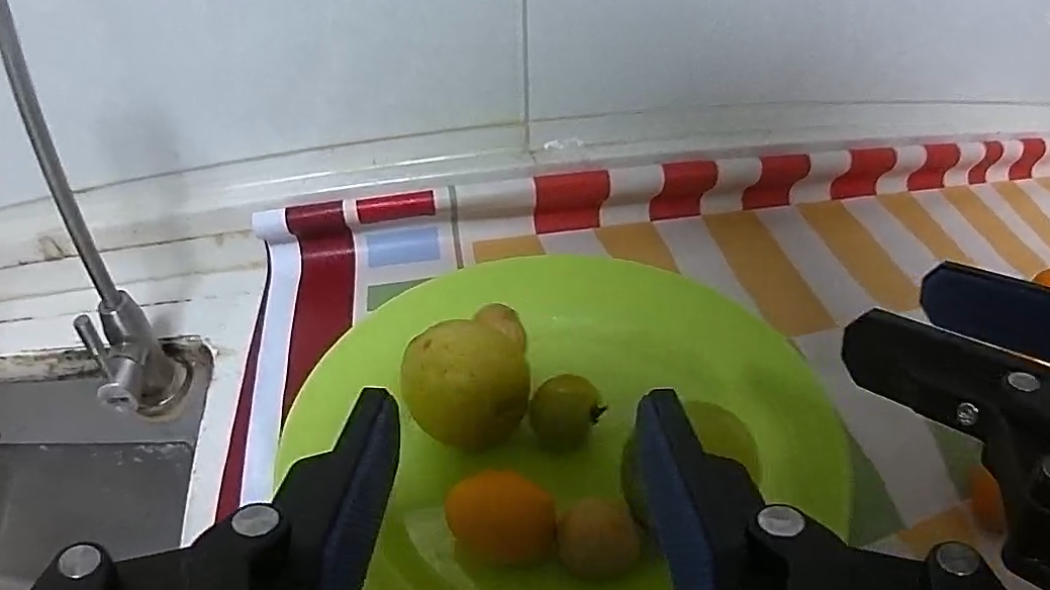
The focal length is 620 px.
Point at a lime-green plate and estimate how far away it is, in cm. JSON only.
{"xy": [727, 349], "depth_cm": 26.4}
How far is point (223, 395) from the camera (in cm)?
26.9
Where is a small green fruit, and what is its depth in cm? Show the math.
Location: (565, 411)
Edges: (542, 445), (583, 376)
Apparent span = sqrt((583 - 542)^2 + (445 - 376)^2) = 80 px
Physical span: about 3.1 cm
Depth = focal length * physical span / apparent span = 620 * 3.1 / 80 = 24.0 cm
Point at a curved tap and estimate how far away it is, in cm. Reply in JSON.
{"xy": [51, 165], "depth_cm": 20.2}
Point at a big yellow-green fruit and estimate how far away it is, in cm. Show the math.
Location: (464, 392)
Edges: (448, 321), (488, 449)
Apparent span = sqrt((488 - 448)^2 + (449 - 321)^2) = 134 px
Physical span: about 5.1 cm
Depth = focal length * physical span / apparent span = 620 * 5.1 / 134 = 23.6 cm
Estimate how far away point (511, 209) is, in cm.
34.4
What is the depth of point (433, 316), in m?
0.283
